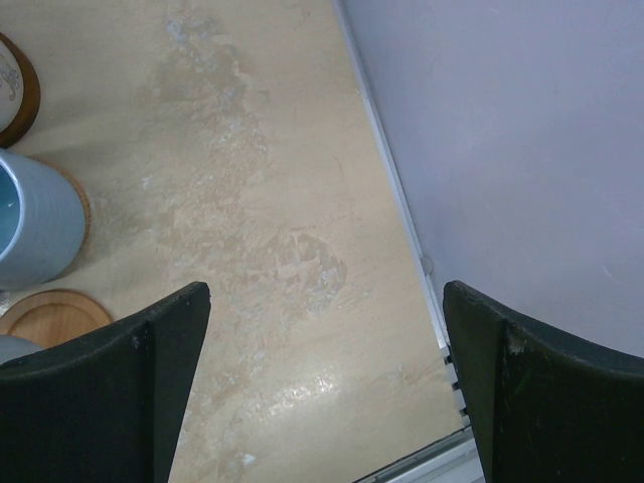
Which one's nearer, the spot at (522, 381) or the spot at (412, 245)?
the spot at (522, 381)
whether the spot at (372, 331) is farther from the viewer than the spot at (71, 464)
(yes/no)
yes
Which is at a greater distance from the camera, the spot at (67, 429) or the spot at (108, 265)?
the spot at (108, 265)
